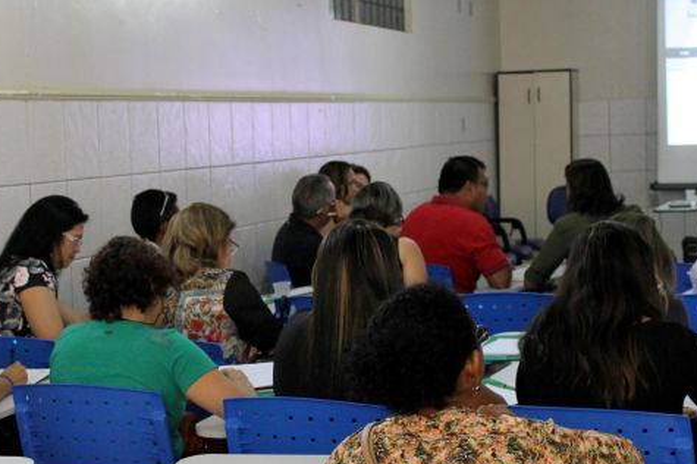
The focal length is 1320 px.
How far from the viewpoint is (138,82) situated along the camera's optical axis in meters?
6.45

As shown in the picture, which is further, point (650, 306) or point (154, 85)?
point (154, 85)

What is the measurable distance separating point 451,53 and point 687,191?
2311 mm

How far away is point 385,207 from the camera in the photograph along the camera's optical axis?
232 inches

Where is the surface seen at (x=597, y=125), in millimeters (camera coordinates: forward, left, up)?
(12572, -2370, 1010)

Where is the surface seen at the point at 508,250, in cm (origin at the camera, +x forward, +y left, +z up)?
(991, -120, -14)

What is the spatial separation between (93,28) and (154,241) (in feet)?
3.37

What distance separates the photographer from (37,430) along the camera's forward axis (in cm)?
344

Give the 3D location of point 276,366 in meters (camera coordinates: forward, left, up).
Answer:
(3.61, 0.20, -0.37)

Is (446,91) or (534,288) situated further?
(446,91)

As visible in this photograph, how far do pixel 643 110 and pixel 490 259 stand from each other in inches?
251

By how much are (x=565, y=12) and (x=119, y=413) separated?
1001cm

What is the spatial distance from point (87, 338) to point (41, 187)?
7.28 ft

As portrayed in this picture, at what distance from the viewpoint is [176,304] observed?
15.7 ft

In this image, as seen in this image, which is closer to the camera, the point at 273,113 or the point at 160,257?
the point at 160,257

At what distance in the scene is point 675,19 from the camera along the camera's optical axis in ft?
38.7

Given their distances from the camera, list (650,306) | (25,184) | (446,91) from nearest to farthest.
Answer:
(650,306) < (25,184) < (446,91)

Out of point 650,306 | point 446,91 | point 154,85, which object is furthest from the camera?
point 446,91

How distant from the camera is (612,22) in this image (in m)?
12.5

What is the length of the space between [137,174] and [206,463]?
3.51 meters

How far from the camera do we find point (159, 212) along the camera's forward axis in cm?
588

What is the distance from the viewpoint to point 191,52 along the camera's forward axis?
6960 mm

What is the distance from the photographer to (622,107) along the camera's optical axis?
12479mm
